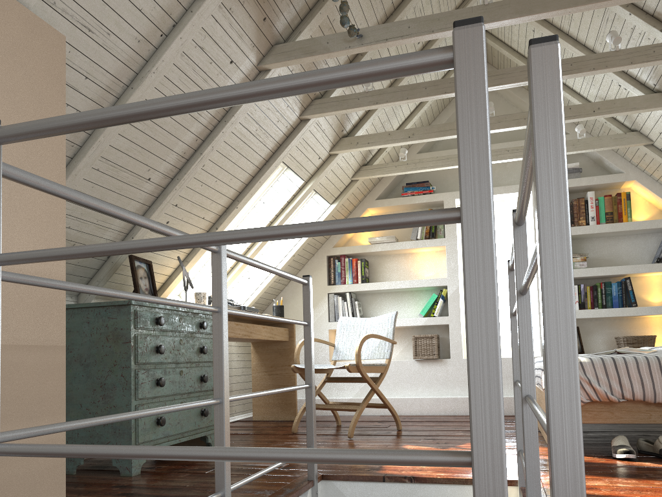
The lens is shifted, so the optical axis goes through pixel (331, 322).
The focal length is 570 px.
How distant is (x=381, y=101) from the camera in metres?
3.14

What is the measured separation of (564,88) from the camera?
160 inches

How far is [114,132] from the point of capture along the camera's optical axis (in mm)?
2305

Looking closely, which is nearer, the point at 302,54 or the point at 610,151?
the point at 302,54

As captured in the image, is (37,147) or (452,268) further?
(452,268)

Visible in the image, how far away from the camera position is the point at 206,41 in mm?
2365

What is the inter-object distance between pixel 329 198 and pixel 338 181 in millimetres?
169

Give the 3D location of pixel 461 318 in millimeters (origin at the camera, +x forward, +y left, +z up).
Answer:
(4800, -1105, 32)

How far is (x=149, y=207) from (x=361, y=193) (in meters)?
2.32

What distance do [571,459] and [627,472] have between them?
195 cm

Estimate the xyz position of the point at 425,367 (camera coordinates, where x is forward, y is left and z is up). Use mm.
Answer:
(4717, -786, -376)

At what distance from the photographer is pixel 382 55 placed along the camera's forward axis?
3.45 m

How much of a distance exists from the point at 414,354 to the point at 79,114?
4147 millimetres

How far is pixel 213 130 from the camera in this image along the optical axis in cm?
280

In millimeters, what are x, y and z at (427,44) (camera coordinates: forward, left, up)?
(3753, -634, 1830)

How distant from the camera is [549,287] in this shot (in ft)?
1.98

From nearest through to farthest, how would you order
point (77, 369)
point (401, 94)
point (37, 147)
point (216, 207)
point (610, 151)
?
point (37, 147) → point (77, 369) → point (401, 94) → point (216, 207) → point (610, 151)

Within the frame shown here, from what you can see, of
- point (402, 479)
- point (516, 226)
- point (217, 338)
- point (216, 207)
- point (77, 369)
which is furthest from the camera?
point (216, 207)

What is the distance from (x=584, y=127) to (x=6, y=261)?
4614 mm

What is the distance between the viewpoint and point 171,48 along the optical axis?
87.0 inches

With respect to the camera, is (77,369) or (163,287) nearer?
(77,369)

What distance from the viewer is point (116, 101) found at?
225 centimetres

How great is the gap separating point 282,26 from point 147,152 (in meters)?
0.86
